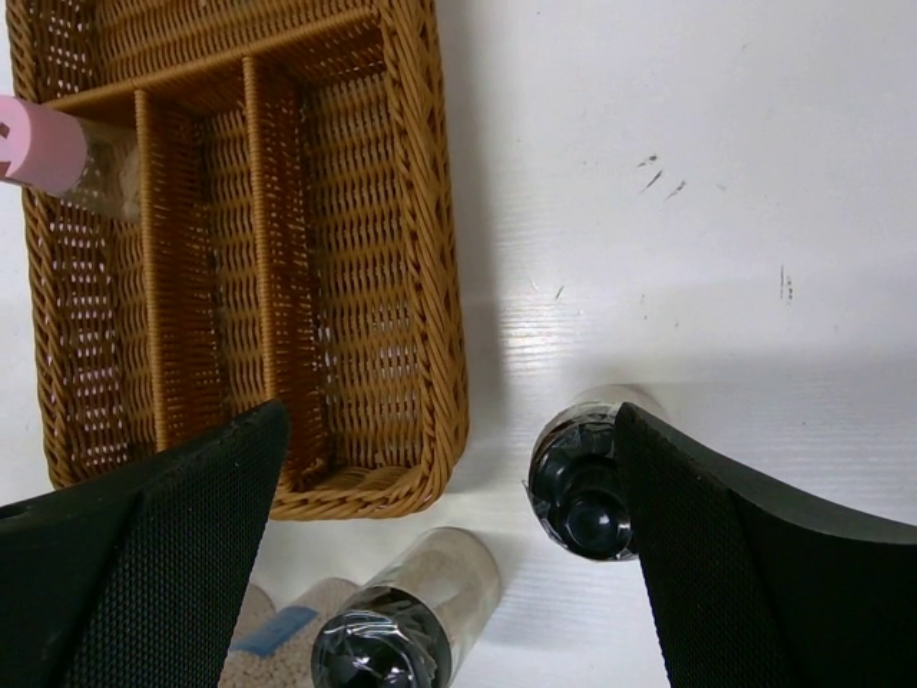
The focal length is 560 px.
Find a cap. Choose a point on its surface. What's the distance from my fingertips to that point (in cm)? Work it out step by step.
Where the fingertips would meet: pixel (448, 412), depth ≈ 14.9 cm
Cap: pixel (43, 142), depth ≈ 30.5 cm
Forward = object depth - fingertip depth = 30.5 - 14.9 = 15.6 cm
Right of the fingertips ≈ -22.9 cm
Down from the fingertips ≈ -12.7 cm
Distance = sqrt(forward^2 + right^2 + down^2) = sqrt(15.6^2 + (-22.9)^2 + (-12.7)^2) = 30.5 cm
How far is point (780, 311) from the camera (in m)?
0.29
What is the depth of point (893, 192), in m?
0.27
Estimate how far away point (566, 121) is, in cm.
32.2
